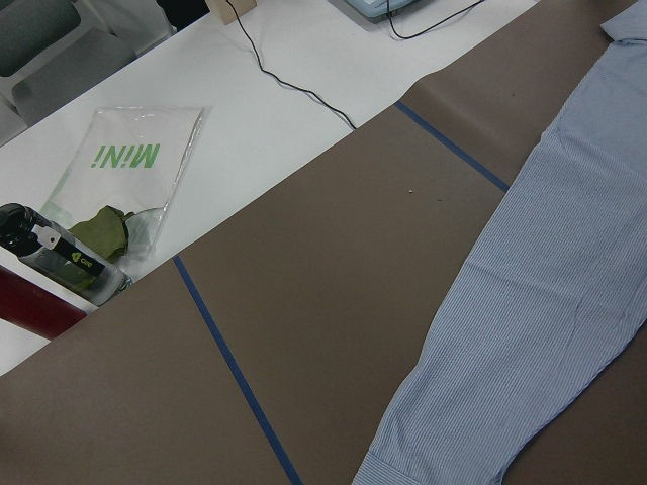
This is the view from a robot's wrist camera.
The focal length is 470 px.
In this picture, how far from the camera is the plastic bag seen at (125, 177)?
about 93.1cm
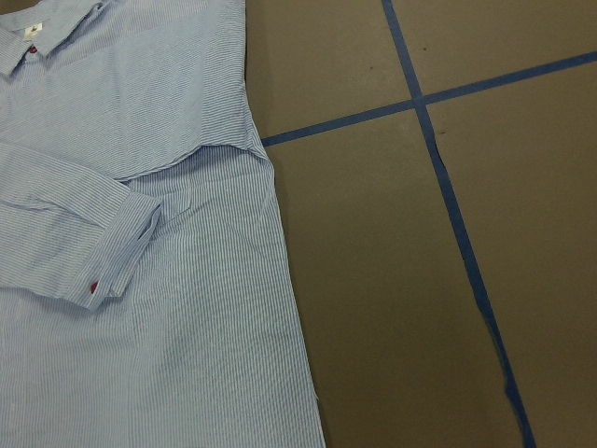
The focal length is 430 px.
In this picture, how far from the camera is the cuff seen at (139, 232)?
about 39.7cm
